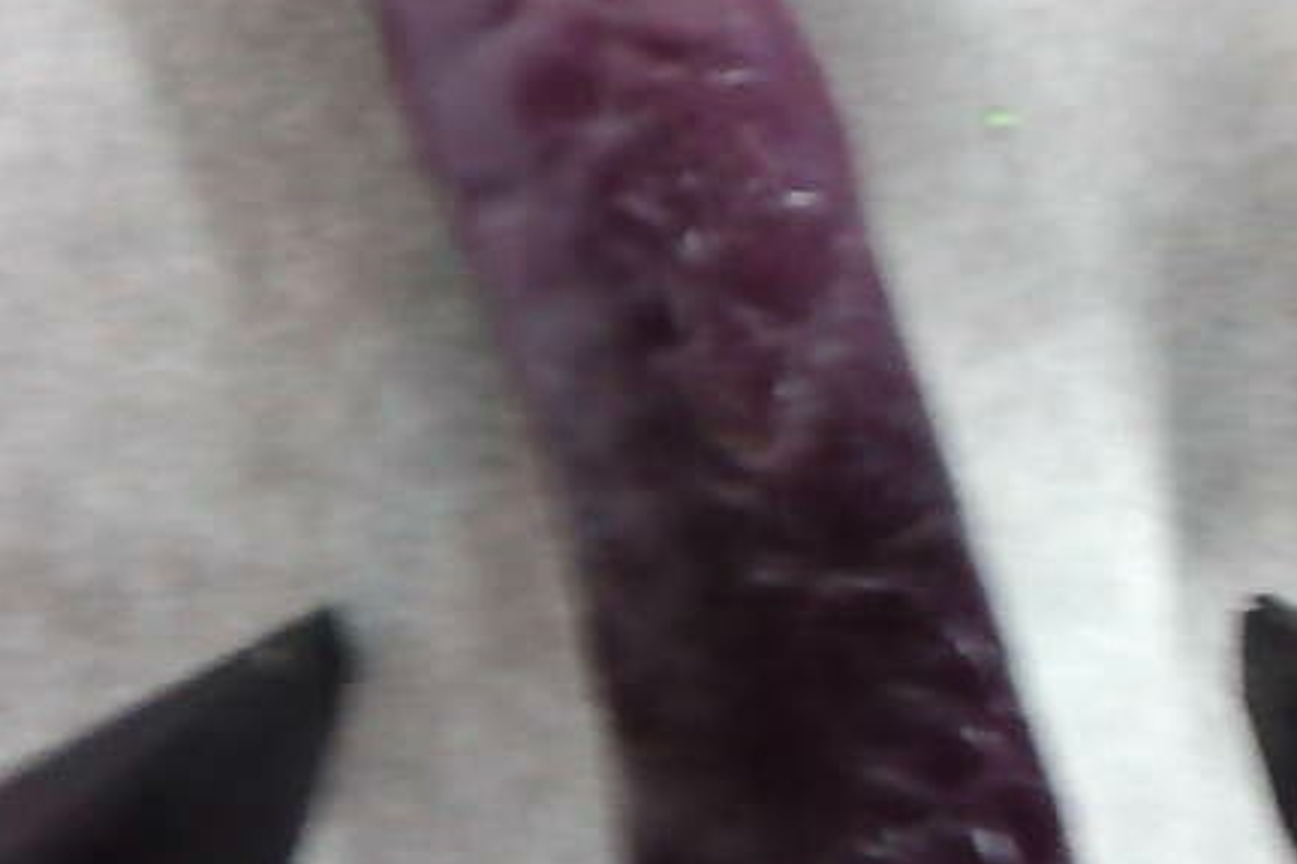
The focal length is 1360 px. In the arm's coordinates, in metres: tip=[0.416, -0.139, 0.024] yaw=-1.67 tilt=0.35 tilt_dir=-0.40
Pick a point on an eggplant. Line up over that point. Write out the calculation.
Eggplant: pixel (711, 465)
Spot straight below the gripper: (789, 648)
Gap right in the picture ≈ -0.009 m
Gap up in the picture ≈ 0.020 m
Picture right, in the arm's axes = (cos(yaw), sin(yaw)) = (cos(-1.67), sin(-1.67)) = (-0.099, -0.995)
Picture up, in the arm's axes = (-sin(yaw), cos(yaw)) = (0.995, -0.099)
Move = gap right × picture right + gap up × picture up = -0.009 × (-0.099, -0.995) + 0.020 × (0.995, -0.099) = (0.021, 0.007) m
Goal = tip + move = (0.416, -0.139) + (0.021, 0.007) = (0.437, -0.132) m
Length of the move = √(0.021² + 0.007²) = 0.022 m
Lined up before moving (within 0.02 m)? 0.022 ≥ 0.02, so no
